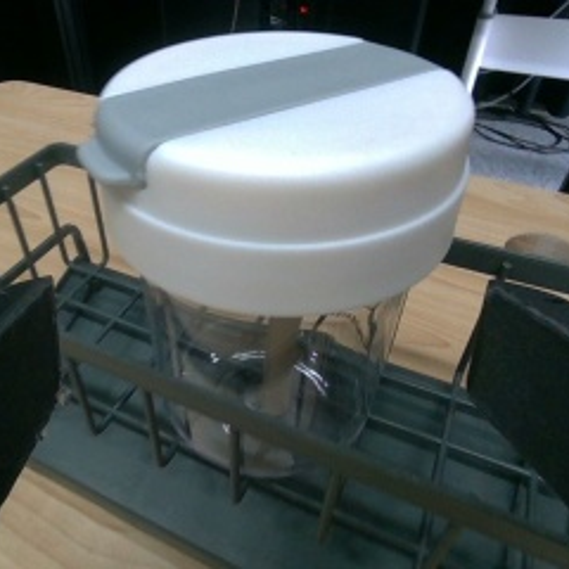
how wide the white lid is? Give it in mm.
76 mm
